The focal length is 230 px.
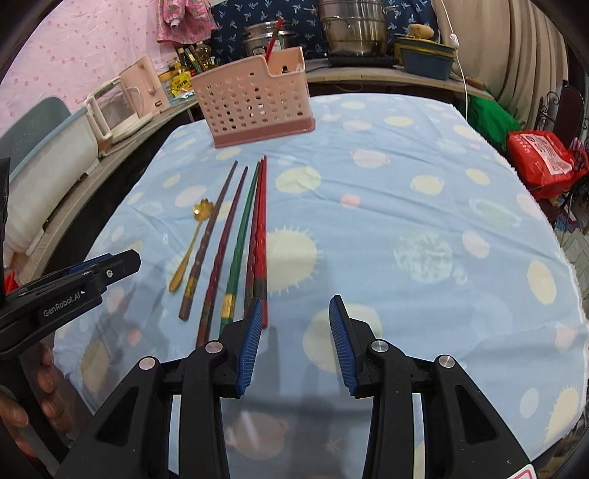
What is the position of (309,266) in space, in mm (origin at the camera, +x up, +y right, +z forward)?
(-15, 10, 180)

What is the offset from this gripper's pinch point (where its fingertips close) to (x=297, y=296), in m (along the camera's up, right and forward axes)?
(0.001, 0.000, 0.036)

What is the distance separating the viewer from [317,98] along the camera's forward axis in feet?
1.52

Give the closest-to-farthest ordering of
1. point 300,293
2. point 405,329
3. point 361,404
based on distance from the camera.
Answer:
1. point 361,404
2. point 405,329
3. point 300,293

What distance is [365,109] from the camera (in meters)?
0.37

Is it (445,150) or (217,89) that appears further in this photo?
(217,89)

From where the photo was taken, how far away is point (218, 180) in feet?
0.97

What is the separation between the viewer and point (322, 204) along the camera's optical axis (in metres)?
0.22

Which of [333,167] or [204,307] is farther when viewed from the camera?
[333,167]

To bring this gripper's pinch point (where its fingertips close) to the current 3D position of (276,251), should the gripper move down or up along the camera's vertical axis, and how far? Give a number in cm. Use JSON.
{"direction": "up", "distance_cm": 3.3}

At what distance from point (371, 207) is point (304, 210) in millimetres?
65

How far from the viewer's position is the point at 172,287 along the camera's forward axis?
0.19 m

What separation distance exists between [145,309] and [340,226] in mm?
203

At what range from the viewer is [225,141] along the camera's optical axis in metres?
0.37

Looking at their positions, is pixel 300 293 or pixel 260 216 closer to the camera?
pixel 300 293

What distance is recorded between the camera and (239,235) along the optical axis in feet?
0.70

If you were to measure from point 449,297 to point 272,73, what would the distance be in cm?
40.0

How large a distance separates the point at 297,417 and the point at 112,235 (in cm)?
36.5

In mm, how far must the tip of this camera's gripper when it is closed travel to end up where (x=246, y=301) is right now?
56

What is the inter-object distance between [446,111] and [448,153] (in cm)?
24.7

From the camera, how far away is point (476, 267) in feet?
0.48

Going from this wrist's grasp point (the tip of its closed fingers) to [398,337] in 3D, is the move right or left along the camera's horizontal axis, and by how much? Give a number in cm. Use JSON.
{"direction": "right", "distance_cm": 6.6}

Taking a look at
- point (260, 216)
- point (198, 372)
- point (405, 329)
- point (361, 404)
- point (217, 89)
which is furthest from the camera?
point (217, 89)

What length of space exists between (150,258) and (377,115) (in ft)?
1.39

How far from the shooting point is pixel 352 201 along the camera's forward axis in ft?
0.71

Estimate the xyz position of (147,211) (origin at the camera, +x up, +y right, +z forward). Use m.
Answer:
(0.055, -0.226, 0.292)

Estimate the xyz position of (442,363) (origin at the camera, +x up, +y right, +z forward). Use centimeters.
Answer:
(-4.1, 5.1, 6.1)
